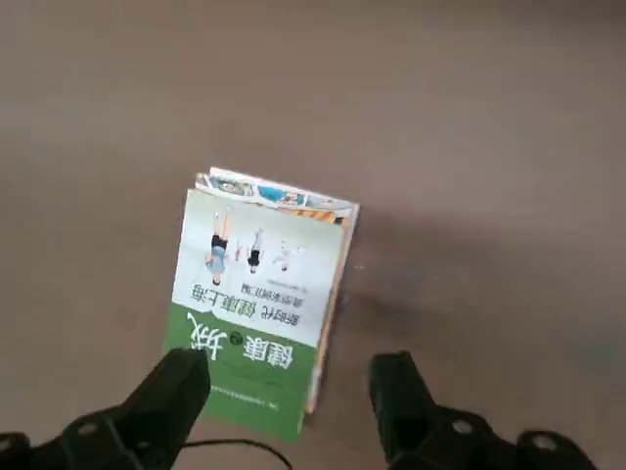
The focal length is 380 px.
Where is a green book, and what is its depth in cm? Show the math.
Pixel: (264, 249)
Edges: (225, 419), (277, 183)
Size in the image = √((277 - 225)² + (419 - 183)²) = 242 px
True size ≈ 27.9 cm
Depth = focal length × true size / size in the image = 380 × 27.9 / 242 = 43.8 cm
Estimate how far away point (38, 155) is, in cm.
49.9
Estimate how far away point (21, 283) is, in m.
0.53
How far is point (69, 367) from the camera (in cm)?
52.6
